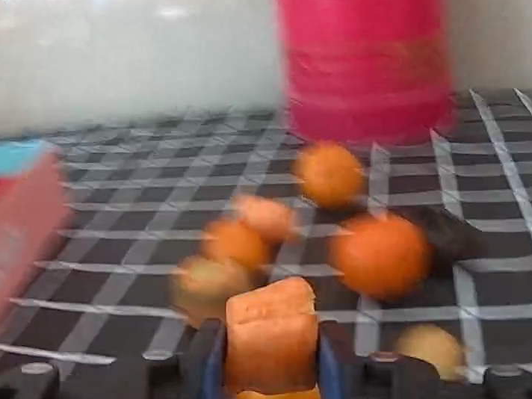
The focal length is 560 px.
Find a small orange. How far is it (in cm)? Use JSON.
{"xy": [328, 174], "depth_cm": 32.6}
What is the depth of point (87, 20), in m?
0.58
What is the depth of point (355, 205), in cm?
34.1
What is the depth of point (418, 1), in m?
0.39
